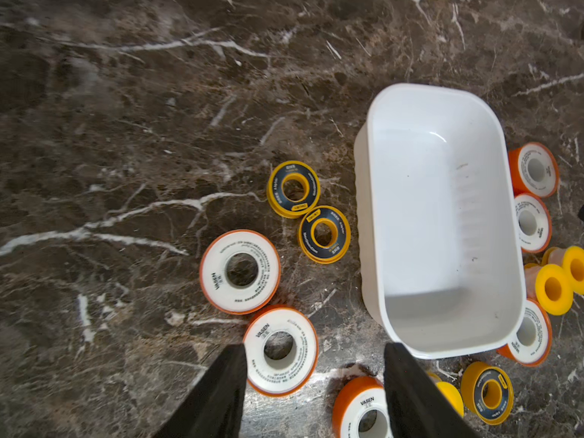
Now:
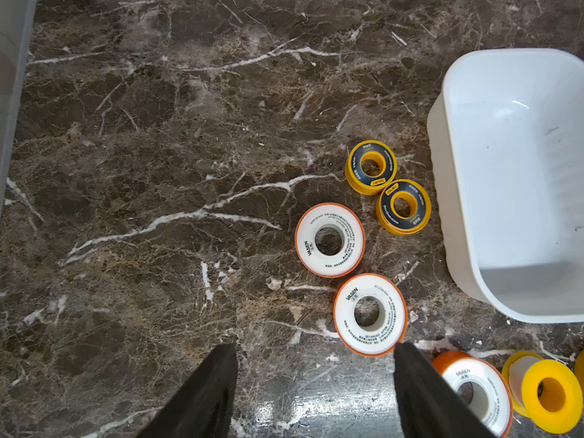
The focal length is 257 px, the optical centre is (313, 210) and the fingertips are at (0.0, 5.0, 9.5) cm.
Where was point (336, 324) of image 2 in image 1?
[245, 361]
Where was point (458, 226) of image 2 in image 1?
[371, 256]
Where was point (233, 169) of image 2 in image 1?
[128, 179]
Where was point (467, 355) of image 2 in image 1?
[373, 382]
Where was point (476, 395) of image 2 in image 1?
[378, 422]
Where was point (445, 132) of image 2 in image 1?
[366, 160]
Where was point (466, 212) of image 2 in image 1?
[377, 243]
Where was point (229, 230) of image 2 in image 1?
[120, 255]
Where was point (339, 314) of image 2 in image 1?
[248, 352]
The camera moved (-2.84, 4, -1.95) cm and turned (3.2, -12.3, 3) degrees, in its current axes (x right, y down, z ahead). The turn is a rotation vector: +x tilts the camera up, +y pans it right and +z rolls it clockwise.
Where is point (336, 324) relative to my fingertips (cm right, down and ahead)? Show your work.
Same point in image 1: (245, 361)
Lens distortion: small
Without the rotation = (245, 361) rotated by (-3.2, 12.3, -3) degrees = (309, 378)
Shift in y = 378 − 324 = 54 px
Pixels from centre = 378 − 210 = 168 px
Depth = (focal length × move down − pixels from centre × move ahead) ÷ shift = (257 × 4 − 168 × (-1.95)) ÷ 54 = (1028 − (-327.6)) ÷ 54 = 1355.6 ÷ 54 = 25.1 cm
Right of the camera ≈ 2.2 cm
Down from the camera ≈ 10.5 cm
From the fingertips = (right, down, depth) − fingertips = (2.2, 10.5, 25.1) − (0.0, 5.0, 9.5) = (2.2, 5.5, 15.6) cm
Is that point where the fingertips would close? no
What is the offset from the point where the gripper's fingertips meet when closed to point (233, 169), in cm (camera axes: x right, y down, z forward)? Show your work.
Same point in image 1: (128, 179)
Lens distortion: small
Without the rotation = (128, 179) rotated by (-3.2, 12.3, -3) degrees = (201, 203)
Shift in y = 203 − 169 = 34 px
Pixels from centre = 203 − 210 = -7 px
Depth = (focal length × move down − pixels from centre × move ahead) ÷ shift = (257 × 4 − (-7) × (-1.95)) ÷ 34 = (1028 − 13.65) ÷ 34 = 1014.35 ÷ 34 = 29.8 cm
Right of the camera ≈ -9.3 cm
Down from the camera ≈ -4.5 cm
From the fingertips = (right, down, depth) − fingertips = (-9.3, -4.5, 29.8) − (0.0, 5.0, 9.5) = (-9.3, -9.5, 20.3) cm
Is that point where the fingertips would close? no
